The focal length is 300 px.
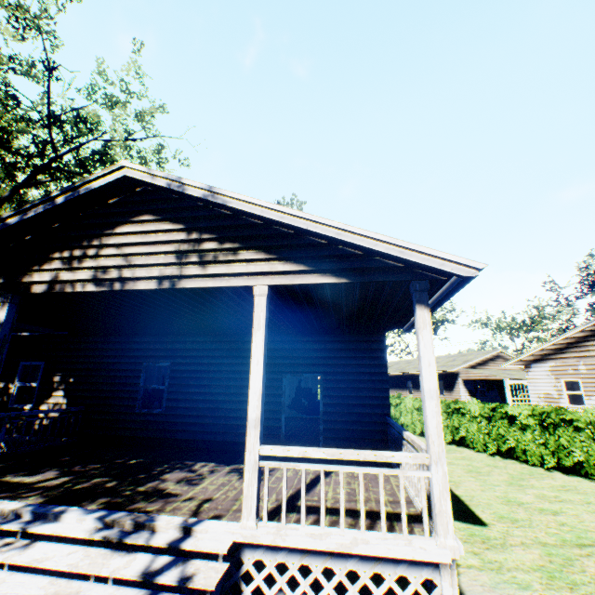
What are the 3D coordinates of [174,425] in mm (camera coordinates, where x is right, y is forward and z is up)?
(-3930, 9492, -4079)

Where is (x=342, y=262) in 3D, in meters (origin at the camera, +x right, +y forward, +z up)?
(0.73, 4.82, 0.56)

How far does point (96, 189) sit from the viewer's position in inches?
214

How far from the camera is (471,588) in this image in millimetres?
4555

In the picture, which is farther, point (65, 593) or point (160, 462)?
point (160, 462)

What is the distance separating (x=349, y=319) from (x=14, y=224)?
276 inches

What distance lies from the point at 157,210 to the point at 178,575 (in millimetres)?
5536

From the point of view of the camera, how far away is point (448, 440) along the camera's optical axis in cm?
1545

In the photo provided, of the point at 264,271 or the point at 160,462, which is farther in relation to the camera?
the point at 160,462

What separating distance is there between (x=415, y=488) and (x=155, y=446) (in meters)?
7.69

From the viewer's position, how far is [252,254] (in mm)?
5121

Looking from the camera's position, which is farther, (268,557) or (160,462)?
(160,462)

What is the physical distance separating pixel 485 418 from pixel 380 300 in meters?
12.2

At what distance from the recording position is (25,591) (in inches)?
135

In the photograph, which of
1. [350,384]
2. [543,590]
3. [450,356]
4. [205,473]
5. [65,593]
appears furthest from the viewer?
[450,356]

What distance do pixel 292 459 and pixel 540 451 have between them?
10.2 meters

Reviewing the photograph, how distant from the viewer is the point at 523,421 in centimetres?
1184

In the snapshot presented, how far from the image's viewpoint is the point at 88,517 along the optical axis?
13.9 ft

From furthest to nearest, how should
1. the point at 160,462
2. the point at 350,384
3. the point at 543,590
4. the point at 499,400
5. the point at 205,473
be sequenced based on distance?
the point at 499,400
the point at 350,384
the point at 160,462
the point at 205,473
the point at 543,590

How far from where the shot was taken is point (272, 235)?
5.16m

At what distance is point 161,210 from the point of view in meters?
5.69

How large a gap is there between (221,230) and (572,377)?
71.8 feet

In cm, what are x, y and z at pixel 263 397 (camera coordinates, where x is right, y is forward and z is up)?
(-52, 455, -153)
